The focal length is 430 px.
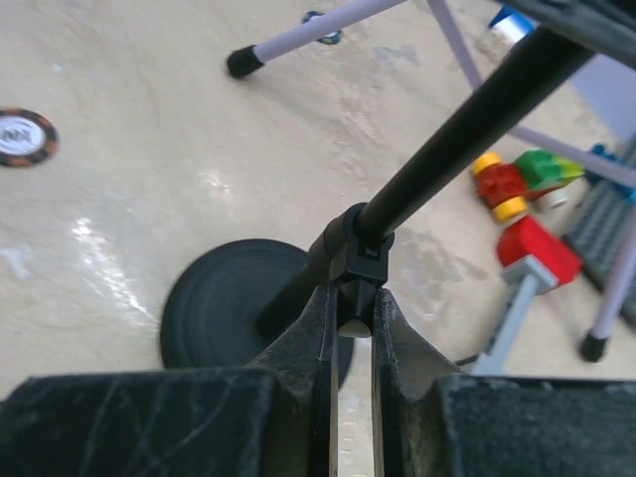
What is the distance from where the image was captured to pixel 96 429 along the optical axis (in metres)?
0.03

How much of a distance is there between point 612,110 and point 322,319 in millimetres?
625

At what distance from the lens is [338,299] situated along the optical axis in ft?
0.41

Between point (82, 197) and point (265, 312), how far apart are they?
129 mm

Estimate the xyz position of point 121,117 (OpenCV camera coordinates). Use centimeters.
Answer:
(-12.9, -8.0, 29.9)

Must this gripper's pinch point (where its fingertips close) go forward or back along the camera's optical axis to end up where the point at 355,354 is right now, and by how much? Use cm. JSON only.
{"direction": "back", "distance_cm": 6.0}

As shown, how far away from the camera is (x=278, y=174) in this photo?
32.2 cm

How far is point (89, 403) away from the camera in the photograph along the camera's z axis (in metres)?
0.03

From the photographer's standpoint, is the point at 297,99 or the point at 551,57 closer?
the point at 551,57

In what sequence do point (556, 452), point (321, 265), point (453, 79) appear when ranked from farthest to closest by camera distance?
point (453, 79) > point (321, 265) > point (556, 452)

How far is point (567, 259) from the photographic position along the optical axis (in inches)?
13.57

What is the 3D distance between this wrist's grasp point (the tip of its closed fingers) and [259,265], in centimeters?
13.6

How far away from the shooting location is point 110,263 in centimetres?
25.5

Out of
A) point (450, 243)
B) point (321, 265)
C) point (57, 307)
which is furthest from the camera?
point (450, 243)

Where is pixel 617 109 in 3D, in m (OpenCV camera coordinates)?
(0.406, -0.175, 0.546)

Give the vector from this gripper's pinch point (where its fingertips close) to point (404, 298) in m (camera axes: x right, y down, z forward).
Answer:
(0.051, 0.016, 0.164)

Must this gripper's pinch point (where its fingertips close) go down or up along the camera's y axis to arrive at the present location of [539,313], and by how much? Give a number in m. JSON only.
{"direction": "down", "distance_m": 0.036}

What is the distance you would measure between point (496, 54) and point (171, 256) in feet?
1.47

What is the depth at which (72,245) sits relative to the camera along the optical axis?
0.25 metres

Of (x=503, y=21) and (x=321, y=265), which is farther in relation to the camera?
(x=503, y=21)

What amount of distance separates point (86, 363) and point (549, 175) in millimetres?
372

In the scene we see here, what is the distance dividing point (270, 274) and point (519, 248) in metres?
0.21

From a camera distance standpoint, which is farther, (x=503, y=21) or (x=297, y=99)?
(x=503, y=21)

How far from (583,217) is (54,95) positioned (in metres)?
0.45

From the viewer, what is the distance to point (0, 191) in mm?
253

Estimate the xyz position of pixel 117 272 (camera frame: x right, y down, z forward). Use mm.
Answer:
(-112, 19, 253)

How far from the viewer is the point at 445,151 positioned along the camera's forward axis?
0.10 meters
